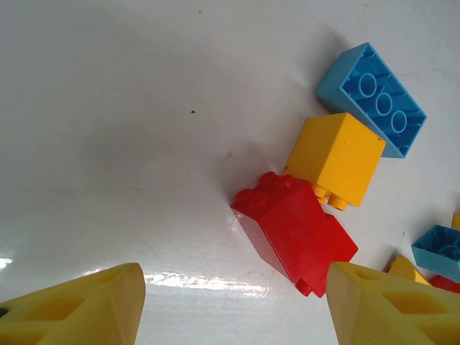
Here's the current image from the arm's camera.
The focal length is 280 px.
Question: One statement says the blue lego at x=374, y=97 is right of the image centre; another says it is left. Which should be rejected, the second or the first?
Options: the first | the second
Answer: the second

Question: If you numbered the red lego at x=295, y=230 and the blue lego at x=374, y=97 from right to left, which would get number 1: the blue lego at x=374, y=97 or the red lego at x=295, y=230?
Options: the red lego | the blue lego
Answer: the blue lego

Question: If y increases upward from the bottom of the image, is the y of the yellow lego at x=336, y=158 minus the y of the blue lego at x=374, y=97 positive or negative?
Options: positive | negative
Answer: negative

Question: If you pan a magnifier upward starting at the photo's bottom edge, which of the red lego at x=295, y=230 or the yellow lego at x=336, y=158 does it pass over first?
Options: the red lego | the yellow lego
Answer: the red lego

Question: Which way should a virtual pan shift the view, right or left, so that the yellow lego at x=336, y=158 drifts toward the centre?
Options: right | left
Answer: right

